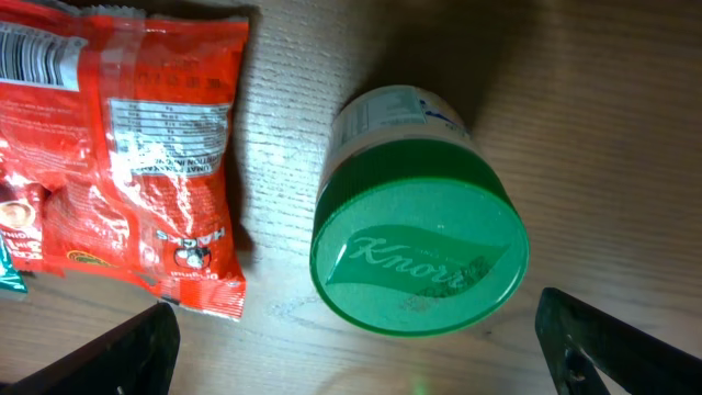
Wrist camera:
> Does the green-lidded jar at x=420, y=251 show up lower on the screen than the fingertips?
no
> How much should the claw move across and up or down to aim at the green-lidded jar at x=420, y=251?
right 2.1 centimetres; up 1.5 centimetres
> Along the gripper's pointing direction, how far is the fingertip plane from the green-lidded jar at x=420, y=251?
approx. 1.3 centimetres
